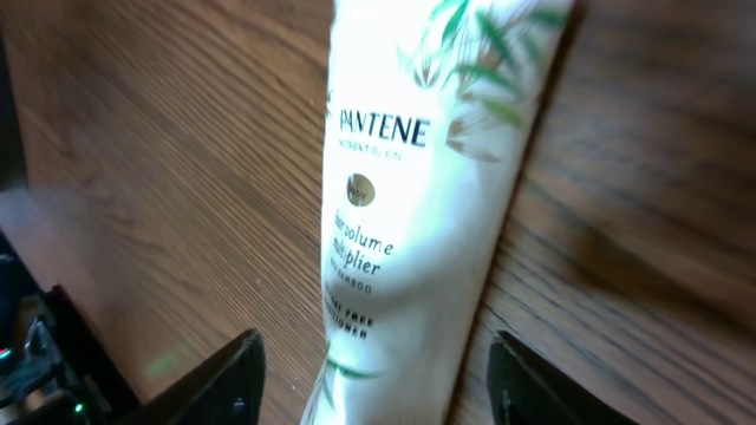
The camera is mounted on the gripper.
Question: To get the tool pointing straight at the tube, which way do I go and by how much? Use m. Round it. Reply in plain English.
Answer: Shift it 0.01 meters right and 0.07 meters up.

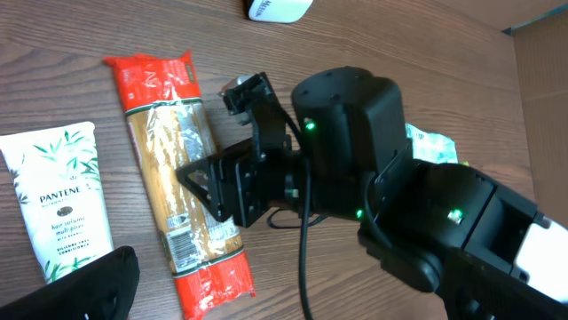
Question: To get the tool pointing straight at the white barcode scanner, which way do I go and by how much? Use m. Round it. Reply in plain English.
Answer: Shift it 0.01 meters left and 0.08 meters up.

